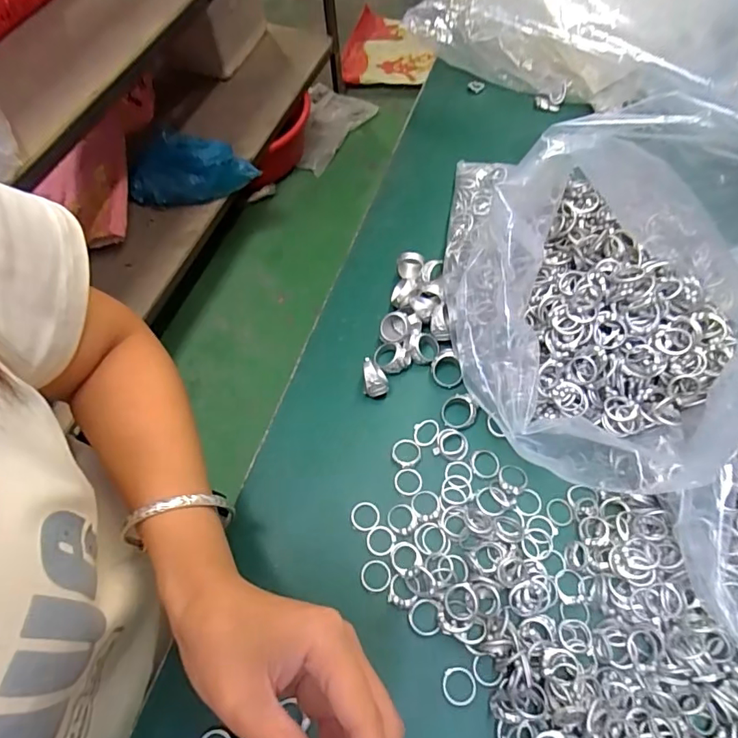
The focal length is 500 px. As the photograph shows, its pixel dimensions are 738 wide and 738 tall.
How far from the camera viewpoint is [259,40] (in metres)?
1.386

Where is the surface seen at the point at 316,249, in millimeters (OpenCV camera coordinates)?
(-136, -314, 1329)

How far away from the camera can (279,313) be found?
1279mm

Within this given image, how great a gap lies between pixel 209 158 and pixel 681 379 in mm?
1085

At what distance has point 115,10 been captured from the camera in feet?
2.847

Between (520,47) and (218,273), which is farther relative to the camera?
(218,273)

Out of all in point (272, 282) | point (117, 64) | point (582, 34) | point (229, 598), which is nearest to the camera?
point (229, 598)

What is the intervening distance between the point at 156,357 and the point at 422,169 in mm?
330

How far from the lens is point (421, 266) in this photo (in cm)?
44.2

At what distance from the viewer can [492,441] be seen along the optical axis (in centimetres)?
38.2

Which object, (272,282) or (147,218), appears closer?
(147,218)

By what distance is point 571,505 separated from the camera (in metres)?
0.354

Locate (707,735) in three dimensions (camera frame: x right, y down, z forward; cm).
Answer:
(19.5, 21.2, 28.3)

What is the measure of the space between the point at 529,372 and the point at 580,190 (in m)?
0.153

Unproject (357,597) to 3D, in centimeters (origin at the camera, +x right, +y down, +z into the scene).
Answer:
(-0.7, 15.2, 33.0)

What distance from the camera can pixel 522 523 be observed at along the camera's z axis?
0.350m

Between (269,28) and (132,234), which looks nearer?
(132,234)

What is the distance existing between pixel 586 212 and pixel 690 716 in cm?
34.3

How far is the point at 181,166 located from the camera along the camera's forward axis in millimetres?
1155

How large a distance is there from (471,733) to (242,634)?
169 millimetres

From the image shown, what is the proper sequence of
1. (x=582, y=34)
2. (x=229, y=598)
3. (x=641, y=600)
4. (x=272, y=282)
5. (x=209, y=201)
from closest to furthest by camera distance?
(x=229, y=598) → (x=641, y=600) → (x=582, y=34) → (x=209, y=201) → (x=272, y=282)

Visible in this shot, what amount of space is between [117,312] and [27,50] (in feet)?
2.734

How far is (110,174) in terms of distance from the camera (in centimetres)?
112.3
